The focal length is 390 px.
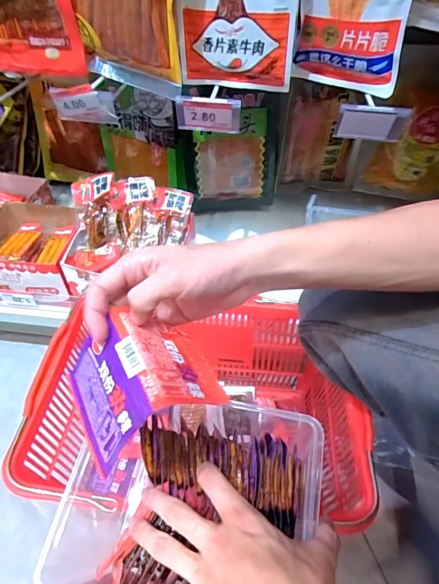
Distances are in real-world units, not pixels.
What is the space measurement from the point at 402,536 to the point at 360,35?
2.206ft

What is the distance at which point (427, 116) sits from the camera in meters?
0.70

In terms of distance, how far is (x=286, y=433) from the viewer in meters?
0.65

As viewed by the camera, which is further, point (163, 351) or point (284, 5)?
point (284, 5)

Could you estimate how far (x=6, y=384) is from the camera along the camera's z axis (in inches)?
28.61

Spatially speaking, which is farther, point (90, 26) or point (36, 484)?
point (90, 26)

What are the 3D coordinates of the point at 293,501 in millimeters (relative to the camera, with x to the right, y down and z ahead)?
(61, 173, 323)

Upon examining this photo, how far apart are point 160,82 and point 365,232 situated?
1.145 feet

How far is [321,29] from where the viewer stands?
1.560ft

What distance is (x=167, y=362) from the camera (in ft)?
0.93

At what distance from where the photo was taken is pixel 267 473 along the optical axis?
33.7 cm

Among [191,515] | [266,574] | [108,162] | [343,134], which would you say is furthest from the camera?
[108,162]

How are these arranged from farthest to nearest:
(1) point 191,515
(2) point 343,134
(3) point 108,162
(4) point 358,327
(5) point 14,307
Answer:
(3) point 108,162, (5) point 14,307, (2) point 343,134, (4) point 358,327, (1) point 191,515

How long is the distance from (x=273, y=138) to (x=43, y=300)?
0.54 metres

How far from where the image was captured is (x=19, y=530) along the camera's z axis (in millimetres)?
572

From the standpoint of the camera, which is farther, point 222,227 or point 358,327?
point 222,227

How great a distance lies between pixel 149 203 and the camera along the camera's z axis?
2.123 ft

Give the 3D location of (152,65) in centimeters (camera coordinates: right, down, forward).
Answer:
(-8.4, -28.4, 49.0)

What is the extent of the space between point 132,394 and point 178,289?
7.6 cm

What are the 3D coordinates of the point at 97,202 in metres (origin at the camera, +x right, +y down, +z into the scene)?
(-0.203, -0.149, 0.649)

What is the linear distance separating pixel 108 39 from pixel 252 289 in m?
0.40

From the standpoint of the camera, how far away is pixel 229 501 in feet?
0.91

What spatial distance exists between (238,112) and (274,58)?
0.248 ft
